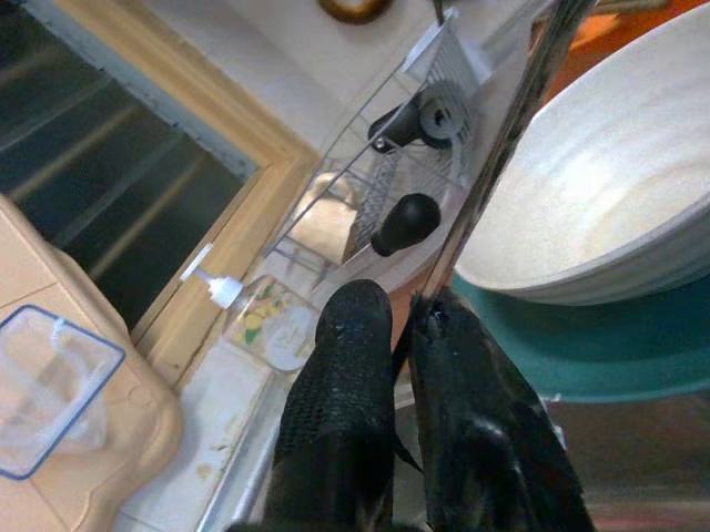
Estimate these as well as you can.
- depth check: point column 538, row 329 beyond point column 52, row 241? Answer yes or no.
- no
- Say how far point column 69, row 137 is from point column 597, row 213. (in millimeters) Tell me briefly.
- 661 mm or so.
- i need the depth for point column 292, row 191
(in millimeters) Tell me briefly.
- It's about 705 mm away.
